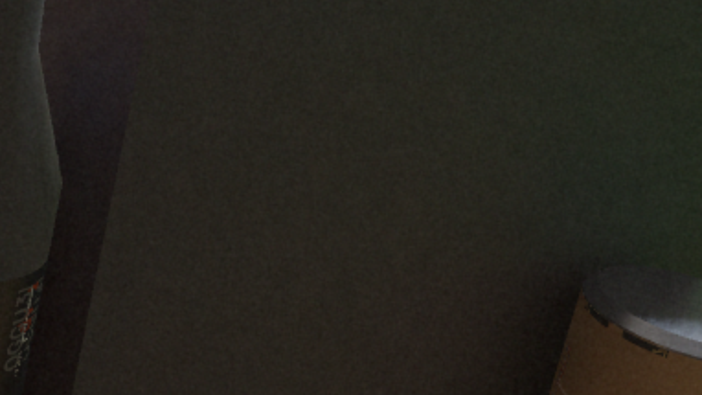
The direct distance between the surface at 208,105 and the surface at 664,208 works out to 198 mm.
The surface at 568,37 lies at a distance from the surface at 342,383 of about 146 mm.
The scene depth at the surface at 54,111 is 529 mm.
The segment joining the surface at 54,111 and the surface at 519,175 has a length of 167 mm.
Of the surface at 208,105 and the surface at 664,208, the one in front from the camera's view is the surface at 208,105.
The scene depth at the surface at 447,171 is 535 mm.
The distance from the camera to the surface at 568,37 is 535 mm.
The surface at 342,383 is at a depth of 551 mm.
